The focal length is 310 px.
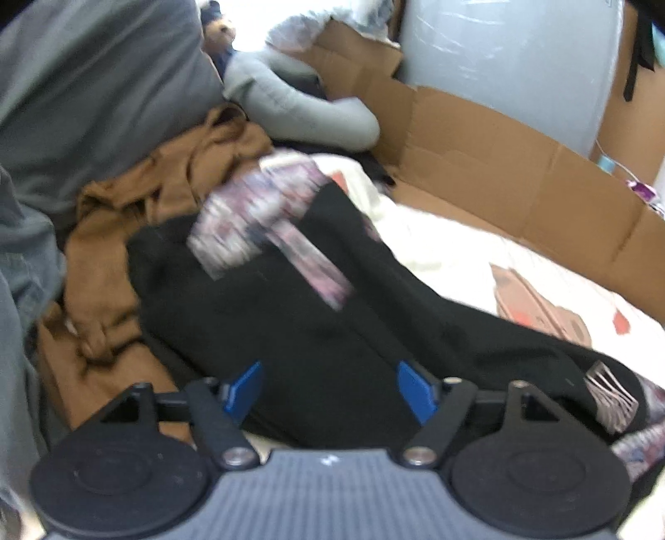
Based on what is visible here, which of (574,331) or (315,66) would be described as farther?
(315,66)

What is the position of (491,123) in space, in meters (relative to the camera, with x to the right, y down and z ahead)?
(0.284, -0.303, 0.435)

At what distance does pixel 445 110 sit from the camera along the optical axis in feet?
1.49

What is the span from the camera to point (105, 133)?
0.28m

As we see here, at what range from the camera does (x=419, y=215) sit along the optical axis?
446 mm

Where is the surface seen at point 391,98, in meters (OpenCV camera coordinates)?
(0.110, -0.355, 0.475)

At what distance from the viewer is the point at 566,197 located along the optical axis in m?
0.42

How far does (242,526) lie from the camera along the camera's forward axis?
0.04 meters

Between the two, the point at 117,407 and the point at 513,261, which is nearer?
the point at 117,407

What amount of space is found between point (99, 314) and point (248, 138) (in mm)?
293

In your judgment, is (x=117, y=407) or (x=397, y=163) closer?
(x=117, y=407)

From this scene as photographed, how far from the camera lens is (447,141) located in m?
0.49

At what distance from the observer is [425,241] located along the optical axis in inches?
15.65

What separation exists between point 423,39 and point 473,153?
237 mm

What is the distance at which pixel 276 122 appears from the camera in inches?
15.63

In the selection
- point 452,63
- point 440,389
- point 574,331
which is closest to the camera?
point 440,389

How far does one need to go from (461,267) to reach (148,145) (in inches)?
17.32

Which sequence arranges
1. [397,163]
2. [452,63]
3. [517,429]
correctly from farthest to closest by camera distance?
[397,163] → [452,63] → [517,429]

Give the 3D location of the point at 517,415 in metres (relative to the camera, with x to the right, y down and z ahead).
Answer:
(0.051, 0.033, 0.070)

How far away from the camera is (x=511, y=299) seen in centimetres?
34.9

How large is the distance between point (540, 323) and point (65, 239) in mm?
608

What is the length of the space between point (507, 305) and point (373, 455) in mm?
351

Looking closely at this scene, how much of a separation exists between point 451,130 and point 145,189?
0.50 meters
